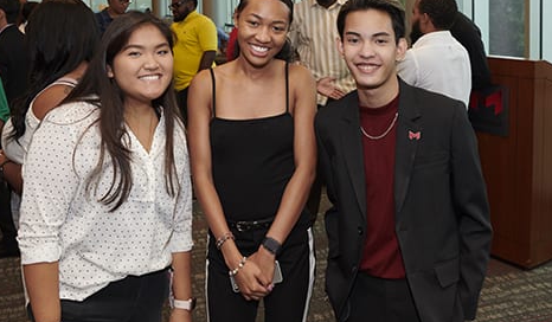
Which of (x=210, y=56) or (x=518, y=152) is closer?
(x=518, y=152)

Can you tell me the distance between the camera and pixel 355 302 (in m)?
2.05

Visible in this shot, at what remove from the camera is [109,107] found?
5.97 feet

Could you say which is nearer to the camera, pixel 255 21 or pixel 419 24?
pixel 255 21

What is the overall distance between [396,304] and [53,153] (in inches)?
38.2

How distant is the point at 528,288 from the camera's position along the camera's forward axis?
4399 mm

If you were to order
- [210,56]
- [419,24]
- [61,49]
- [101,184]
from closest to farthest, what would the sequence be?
[101,184]
[61,49]
[419,24]
[210,56]

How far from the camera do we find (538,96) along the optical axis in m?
4.52

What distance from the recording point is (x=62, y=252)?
1.81m

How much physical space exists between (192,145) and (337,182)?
50 cm

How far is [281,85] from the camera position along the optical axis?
91.8 inches

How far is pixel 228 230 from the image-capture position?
2.27 metres

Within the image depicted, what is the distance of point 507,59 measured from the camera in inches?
187

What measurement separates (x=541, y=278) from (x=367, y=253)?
292 centimetres

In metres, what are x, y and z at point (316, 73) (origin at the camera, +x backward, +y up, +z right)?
(-5.06, 0.60, 0.28)

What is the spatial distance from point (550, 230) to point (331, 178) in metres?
3.17

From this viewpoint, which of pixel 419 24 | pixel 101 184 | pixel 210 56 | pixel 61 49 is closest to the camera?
pixel 101 184

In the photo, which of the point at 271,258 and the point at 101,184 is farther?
the point at 271,258

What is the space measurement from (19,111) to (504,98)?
10.9 ft

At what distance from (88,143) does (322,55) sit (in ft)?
11.2

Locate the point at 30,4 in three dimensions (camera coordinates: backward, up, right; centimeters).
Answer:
(-652, 140, -220)

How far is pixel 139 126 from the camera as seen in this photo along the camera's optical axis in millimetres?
1933

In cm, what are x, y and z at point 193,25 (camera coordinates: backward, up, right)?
(-698, 129, -78)
